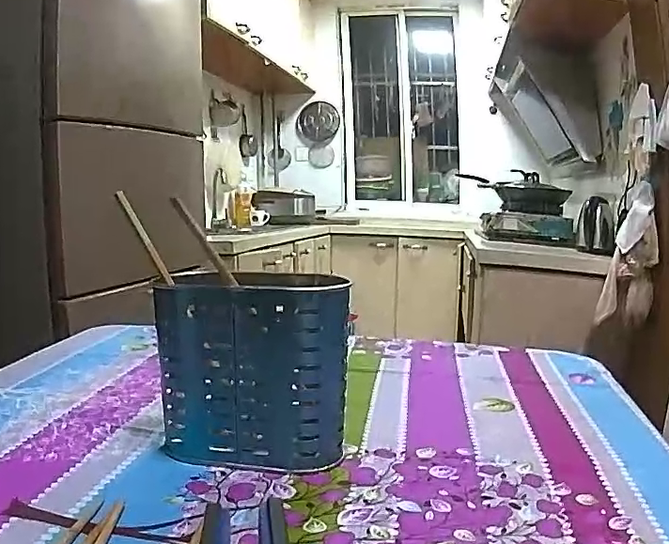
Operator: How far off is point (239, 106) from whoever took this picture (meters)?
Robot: 3.319m
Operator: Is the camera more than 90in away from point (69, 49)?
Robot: nope
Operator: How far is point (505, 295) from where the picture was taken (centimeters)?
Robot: 174.0cm
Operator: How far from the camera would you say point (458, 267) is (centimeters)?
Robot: 317.5cm
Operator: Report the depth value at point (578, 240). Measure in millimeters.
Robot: 2065mm
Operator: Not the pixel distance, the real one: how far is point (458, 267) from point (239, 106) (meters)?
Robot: 1.558m
